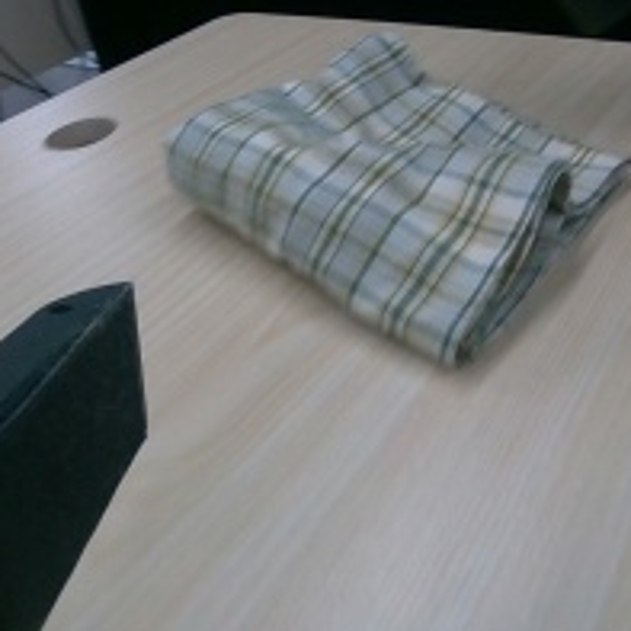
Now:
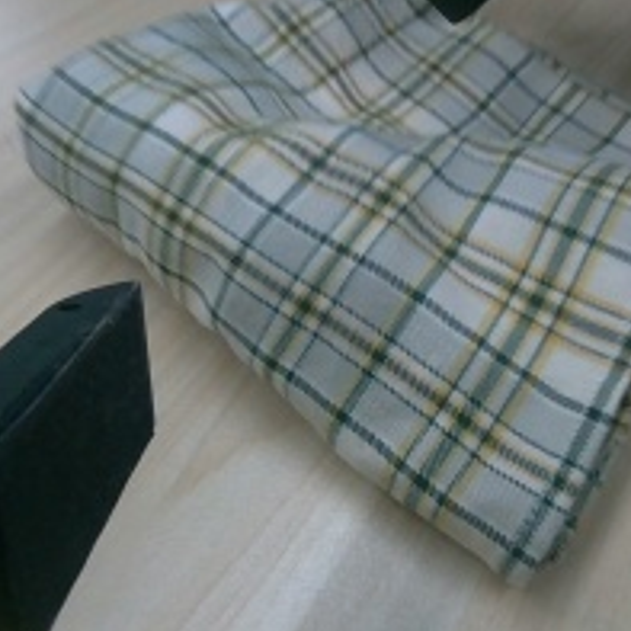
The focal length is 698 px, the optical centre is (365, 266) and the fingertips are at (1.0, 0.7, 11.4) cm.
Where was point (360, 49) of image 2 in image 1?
[374, 107]
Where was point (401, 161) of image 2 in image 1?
[390, 155]
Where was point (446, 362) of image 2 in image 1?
[411, 251]
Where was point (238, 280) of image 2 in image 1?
[296, 222]
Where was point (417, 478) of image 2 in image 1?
[394, 314]
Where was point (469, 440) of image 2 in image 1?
[423, 291]
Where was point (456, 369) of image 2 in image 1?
[415, 255]
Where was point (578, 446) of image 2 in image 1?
[480, 286]
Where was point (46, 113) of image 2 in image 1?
[182, 145]
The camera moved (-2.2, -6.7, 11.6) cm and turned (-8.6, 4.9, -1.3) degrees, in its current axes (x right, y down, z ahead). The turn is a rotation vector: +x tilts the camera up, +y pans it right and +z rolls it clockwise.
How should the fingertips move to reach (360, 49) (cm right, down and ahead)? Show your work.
Same point in image 1: (374, 107)
Lens distortion: small
Corrected for the turn = (374, 107) rotated by (8.6, -4.9, 1.3) degrees = (318, -9)
Parallax in y = -9 − 49 = -58 px
Pixels from centre = -9 − 266 = -275 px
Depth = (focal length × move down − pixels from centre × move ahead) ÷ parallax = (698 × (-6.7) − (-275) × 11.6) ÷ (-58) = (-4676.6 − (-3190)) ÷ (-58) = -1486.6 ÷ (-58) = 25.6 cm
Right of the camera = (x − centre x) × depth ÷ focal length = (360 − 365) × 25.6 ÷ 698 = -0.2 cm
Down from the camera = (y − centre y) × depth ÷ focal length = (49 − 266) × 25.6 ÷ 698 = -8.0 cm
From the fingertips = (right, down, depth) − fingertips = (-0.2, -8.0, 25.6) − (1.0, 0.7, 11.4) = (-1.2, -8.7, 14.2) cm
Between the fingers? no
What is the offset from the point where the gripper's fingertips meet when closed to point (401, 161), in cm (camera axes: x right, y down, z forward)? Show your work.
Same point in image 1: (390, 155)
Lens distortion: small
Corrected for the turn = (390, 155) rotated by (8.6, -4.9, 1.3) degrees = (334, 44)
Parallax in y = 44 − 161 = -117 px
Pixels from centre = 44 − 266 = -222 px
Depth = (focal length × move down − pixels from centre × move ahead) ÷ parallax = (698 × (-6.7) − (-222) × 11.6) ÷ (-117) = (-4676.6 − (-2575.2)) ÷ (-117) = -2101.4 ÷ (-117) = 18.0 cm
Right of the camera = (x − centre x) × depth ÷ focal length = (401 − 365) × 18.0 ÷ 698 = 0.9 cm
Down from the camera = (y − centre y) × depth ÷ focal length = (161 − 266) × 18.0 ÷ 698 = -2.7 cm
From the fingertips = (right, down, depth) − fingertips = (0.9, -2.7, 18.0) − (1.0, 0.7, 11.4) = (-0.1, -3.4, 6.6) cm
Between the fingers? no
